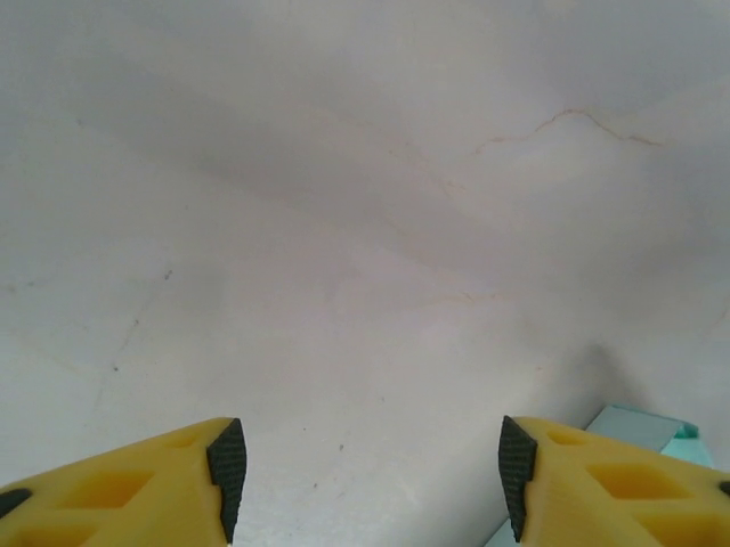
depth reading for the point at [316, 345]: 16.9 centimeters
lens-to-point at [574, 448] distance: 7.4 centimeters
estimated depth of the point at [257, 225]: 16.2 centimeters
the point at [82, 185] camera depth: 14.2 centimeters
the point at [317, 248] distance from lens: 17.0 centimeters
